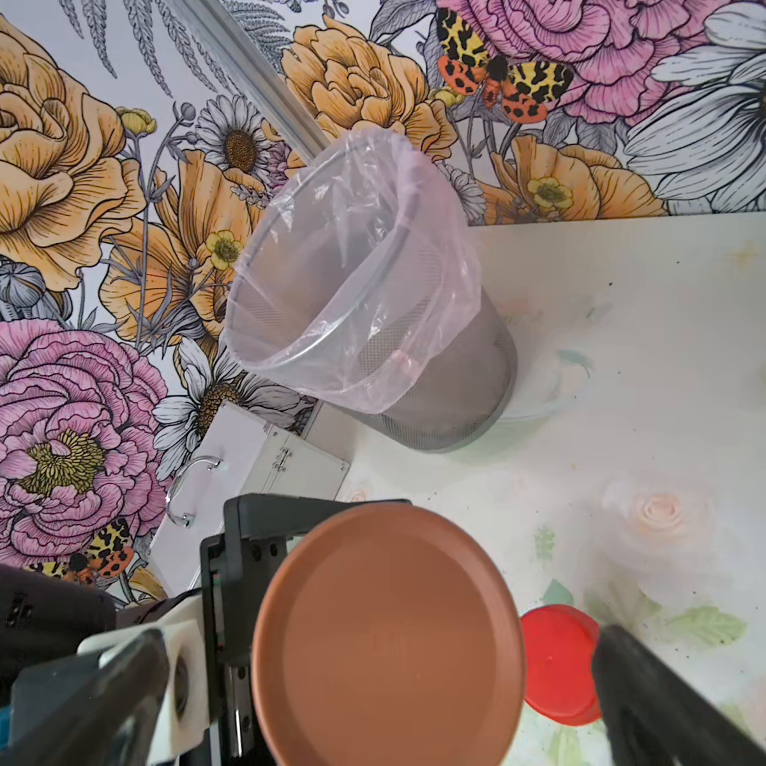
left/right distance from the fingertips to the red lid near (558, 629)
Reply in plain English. To be in line with the red lid near (558, 629), the fingertips should slide 5.0 inches to the right.
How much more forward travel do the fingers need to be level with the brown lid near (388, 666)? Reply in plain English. The along-axis distance from the fingertips to the brown lid near (388, 666) works out to 0.7 inches.
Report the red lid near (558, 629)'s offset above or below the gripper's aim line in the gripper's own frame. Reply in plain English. In the end effector's frame, the vertical correction needed to align with the red lid near (558, 629) is 7.3 inches down.
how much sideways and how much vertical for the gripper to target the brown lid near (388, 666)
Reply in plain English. The lateral and vertical move bringing the gripper in line with the brown lid near (388, 666) is 0.1 inches to the right and 1.3 inches down.
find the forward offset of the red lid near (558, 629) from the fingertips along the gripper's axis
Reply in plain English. The forward offset of the red lid near (558, 629) from the gripper's fingertips along the gripper's axis is 5.7 inches.
